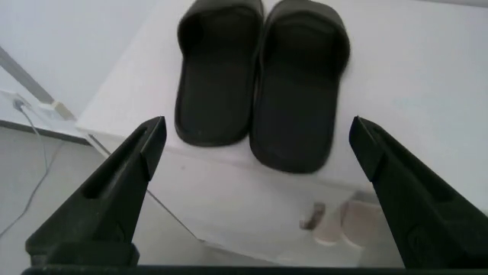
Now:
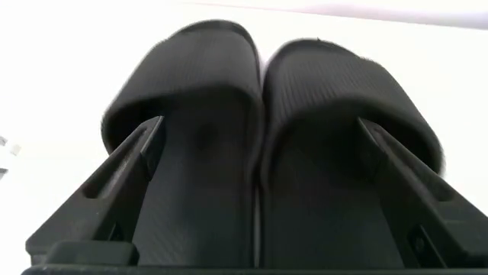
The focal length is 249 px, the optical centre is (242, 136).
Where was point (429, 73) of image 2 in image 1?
[381, 22]
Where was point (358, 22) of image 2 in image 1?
out of view
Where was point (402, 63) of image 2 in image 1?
[364, 15]
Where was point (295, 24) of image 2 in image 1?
out of view
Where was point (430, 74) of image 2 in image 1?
[382, 23]
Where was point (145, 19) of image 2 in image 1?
out of view
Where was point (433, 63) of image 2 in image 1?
[385, 16]
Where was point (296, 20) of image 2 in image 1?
out of view
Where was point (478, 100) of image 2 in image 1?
[408, 38]
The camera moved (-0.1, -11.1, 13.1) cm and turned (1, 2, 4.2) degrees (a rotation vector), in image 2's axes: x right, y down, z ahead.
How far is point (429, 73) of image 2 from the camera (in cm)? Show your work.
In image 1: (381, 22)
Lens distortion: small
With the camera's turn undone = (381, 22) rotated by (-1, -2, -4.2) degrees = (361, 20)
Parallax in x = 361 - 429 = -68 px
Pixels from centre = 361 - 242 = 119 px
Depth = (focal length × move right - pixels from centre × move ahead) / parallax = (249 × (-0.1) - 119 × 13.1) / (-68) = (-24.9 - 1558.9) / (-68) = -1583.8 / (-68) = 23.3 cm
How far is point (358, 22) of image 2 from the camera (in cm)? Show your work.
In image 1: out of view, so can't triangulate
Estimated depth ≈ 26.2 cm
